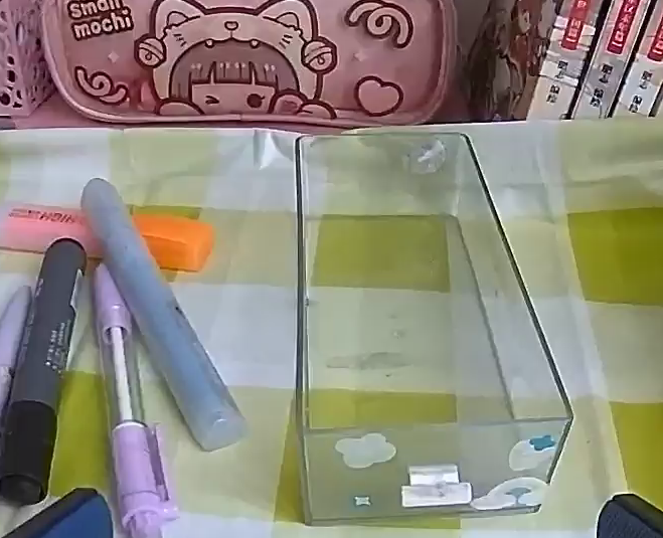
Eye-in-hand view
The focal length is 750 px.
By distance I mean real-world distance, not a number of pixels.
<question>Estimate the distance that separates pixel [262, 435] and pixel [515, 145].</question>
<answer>16.4 centimeters</answer>
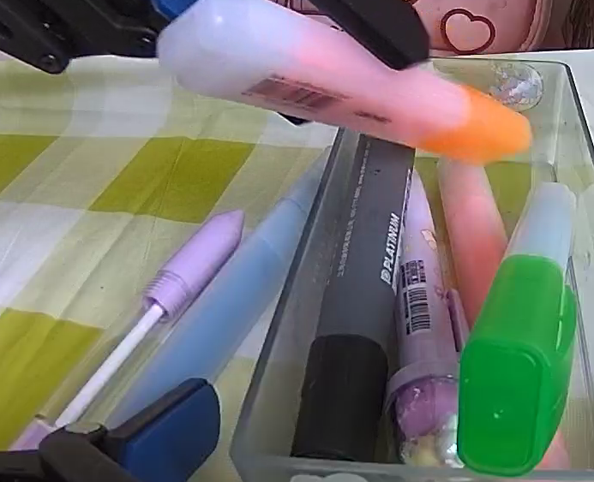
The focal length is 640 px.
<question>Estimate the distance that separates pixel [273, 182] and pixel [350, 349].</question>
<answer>11.8 centimeters</answer>
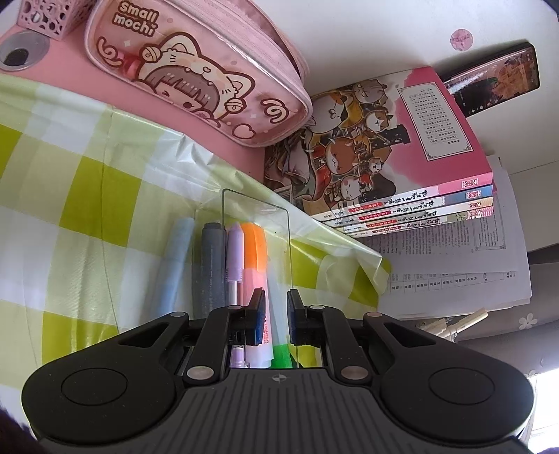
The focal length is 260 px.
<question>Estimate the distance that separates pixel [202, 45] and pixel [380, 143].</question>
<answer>17.9 centimeters</answer>
